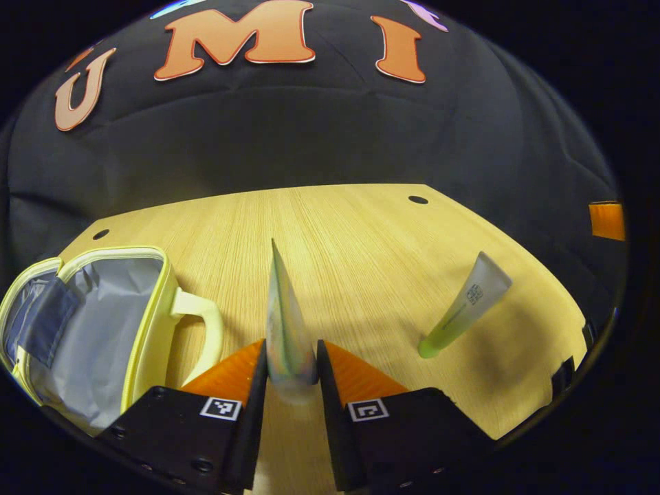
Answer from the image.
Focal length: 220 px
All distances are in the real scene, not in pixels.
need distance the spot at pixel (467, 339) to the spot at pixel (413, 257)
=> about 6.7 in
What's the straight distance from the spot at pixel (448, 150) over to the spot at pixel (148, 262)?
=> about 32.9 in
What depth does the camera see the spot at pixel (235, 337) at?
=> about 7.6 in
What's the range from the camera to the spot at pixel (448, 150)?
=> about 23.5 in
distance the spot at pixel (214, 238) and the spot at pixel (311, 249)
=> about 6.8 in
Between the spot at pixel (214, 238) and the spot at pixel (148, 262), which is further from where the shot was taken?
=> the spot at pixel (214, 238)
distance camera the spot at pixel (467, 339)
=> about 8.0 in
